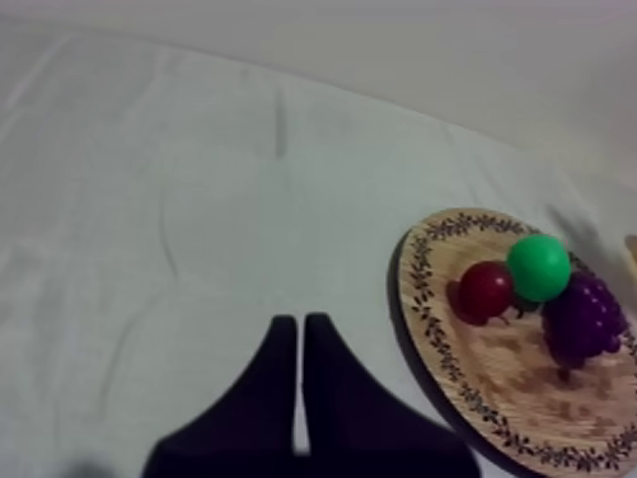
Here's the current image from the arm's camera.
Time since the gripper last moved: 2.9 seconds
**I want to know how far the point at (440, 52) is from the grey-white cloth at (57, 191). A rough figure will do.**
It comes to 509 millimetres.

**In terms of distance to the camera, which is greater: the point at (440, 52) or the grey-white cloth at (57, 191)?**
The point at (440, 52) is the more distant one.

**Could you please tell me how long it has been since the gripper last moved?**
2.9 seconds.

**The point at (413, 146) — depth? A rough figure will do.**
I'd estimate 597 millimetres.

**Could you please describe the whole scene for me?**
A round plate with a dark leafy pattern around its rim sits on a pale, slightly creased surface. On it are a green ball, a dark red round item and a bumpy purple item that looks like a bunch of grapes. Two dark gripper fingers reach in from the bottom of the view.

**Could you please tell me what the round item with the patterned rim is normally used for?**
Holding or serving food.

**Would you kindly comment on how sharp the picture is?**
The picture is rather soft and slightly blurry, with little fine detail.

